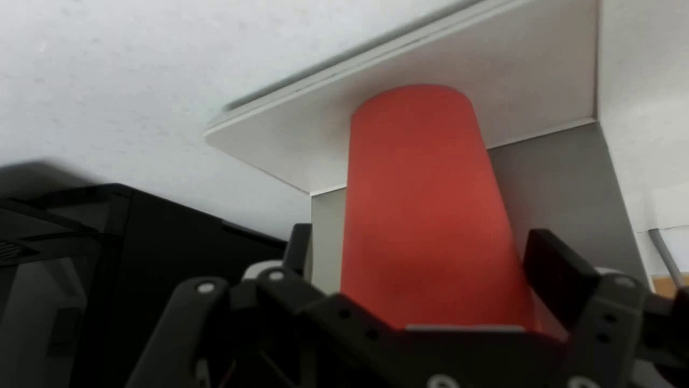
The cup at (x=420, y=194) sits 0.143 metres from the camera.
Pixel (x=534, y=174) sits 0.207 metres from the camera.
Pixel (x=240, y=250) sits 0.397 metres from the camera.
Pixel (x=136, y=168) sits 0.281 metres from the camera.
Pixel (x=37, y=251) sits 0.321 metres from the camera.
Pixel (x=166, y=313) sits 0.098 metres from the camera.
